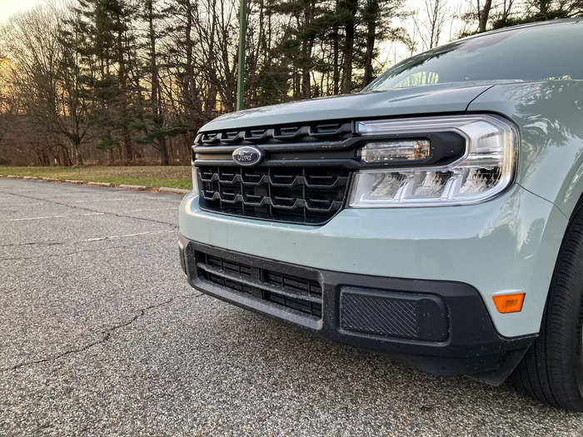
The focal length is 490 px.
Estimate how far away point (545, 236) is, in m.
1.530
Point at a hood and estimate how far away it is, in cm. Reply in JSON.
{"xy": [357, 105], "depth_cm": 172.5}
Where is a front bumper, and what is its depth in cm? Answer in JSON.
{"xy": [413, 247], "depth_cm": 151.6}
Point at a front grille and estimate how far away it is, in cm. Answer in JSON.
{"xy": [281, 173], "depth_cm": 191.5}
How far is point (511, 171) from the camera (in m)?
1.509
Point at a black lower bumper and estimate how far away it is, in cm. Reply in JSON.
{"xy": [364, 310], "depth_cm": 161.8}
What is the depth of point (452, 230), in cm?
148.6
